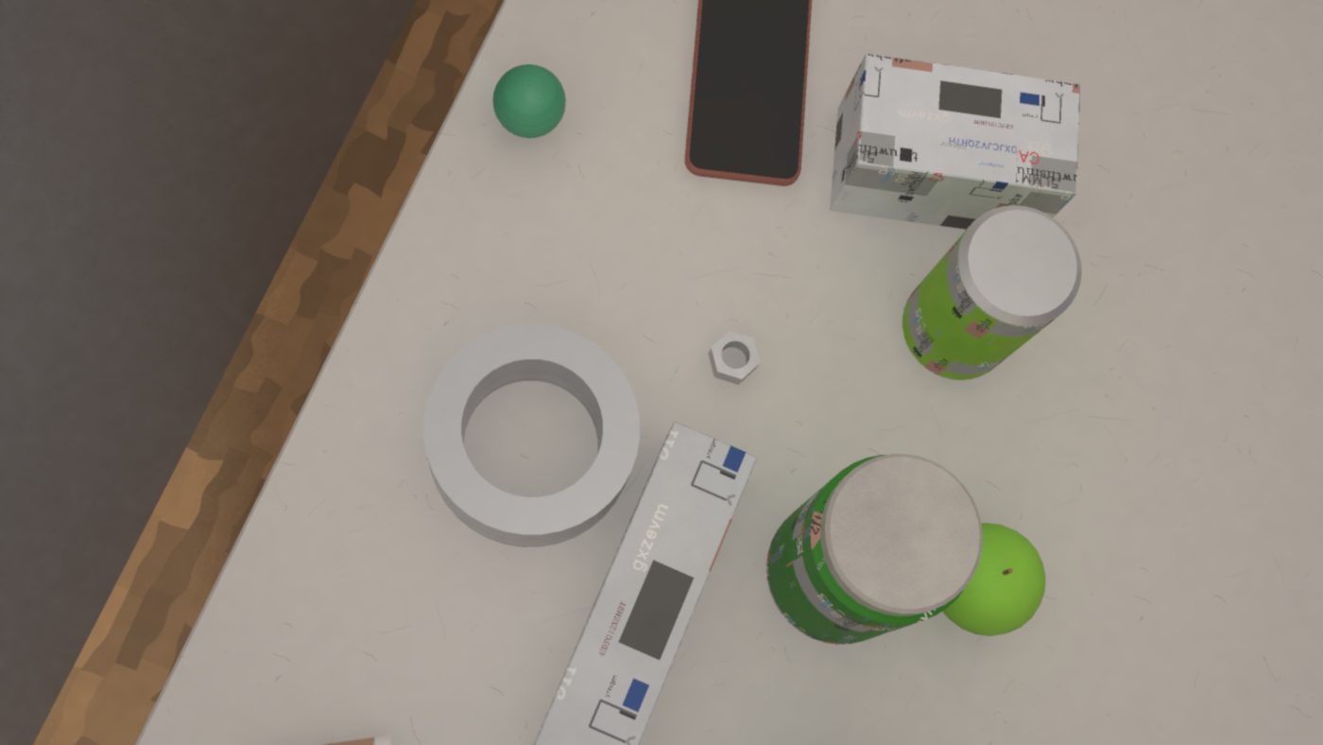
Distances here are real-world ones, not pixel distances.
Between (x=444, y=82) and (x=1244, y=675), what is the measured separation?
3.886 ft

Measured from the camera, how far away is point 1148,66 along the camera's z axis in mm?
949

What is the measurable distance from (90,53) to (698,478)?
0.536 meters

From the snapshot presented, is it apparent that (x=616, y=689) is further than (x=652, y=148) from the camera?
No

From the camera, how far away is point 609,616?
0.784 m

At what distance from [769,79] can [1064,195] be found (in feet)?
0.630

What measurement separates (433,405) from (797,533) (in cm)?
20.6

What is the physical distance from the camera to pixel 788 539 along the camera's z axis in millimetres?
777

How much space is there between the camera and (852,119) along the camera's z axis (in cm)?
86.3

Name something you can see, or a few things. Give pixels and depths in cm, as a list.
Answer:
- nut [737,343]: 86.6 cm

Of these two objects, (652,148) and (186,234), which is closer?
(652,148)

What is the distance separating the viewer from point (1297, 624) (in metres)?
0.867

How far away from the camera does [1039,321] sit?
770 millimetres

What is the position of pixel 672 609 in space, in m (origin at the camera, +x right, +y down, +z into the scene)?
(0.006, 0.125, 0.789)

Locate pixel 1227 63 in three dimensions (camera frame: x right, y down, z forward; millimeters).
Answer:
(362, -197, 956)

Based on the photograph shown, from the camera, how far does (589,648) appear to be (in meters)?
0.779

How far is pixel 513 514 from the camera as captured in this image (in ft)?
2.587

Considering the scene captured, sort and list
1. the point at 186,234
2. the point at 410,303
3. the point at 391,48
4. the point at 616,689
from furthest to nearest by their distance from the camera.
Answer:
1. the point at 391,48
2. the point at 186,234
3. the point at 410,303
4. the point at 616,689
